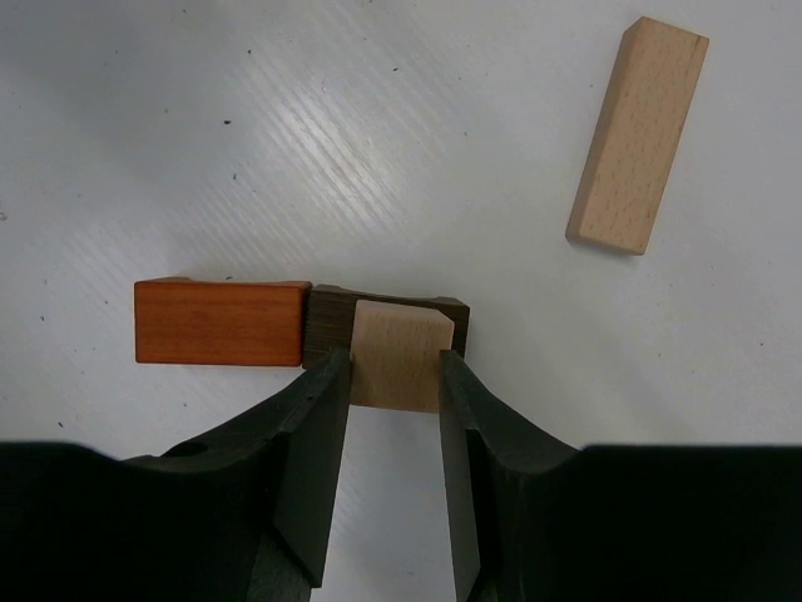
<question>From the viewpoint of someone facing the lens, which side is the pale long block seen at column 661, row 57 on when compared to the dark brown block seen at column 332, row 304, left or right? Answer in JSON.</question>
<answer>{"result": "left"}</answer>
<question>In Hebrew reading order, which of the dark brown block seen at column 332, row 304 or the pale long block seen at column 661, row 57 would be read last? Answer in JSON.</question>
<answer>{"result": "the dark brown block"}</answer>
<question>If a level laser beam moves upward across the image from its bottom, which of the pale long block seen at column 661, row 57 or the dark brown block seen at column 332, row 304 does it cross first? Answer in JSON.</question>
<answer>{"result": "the dark brown block"}</answer>
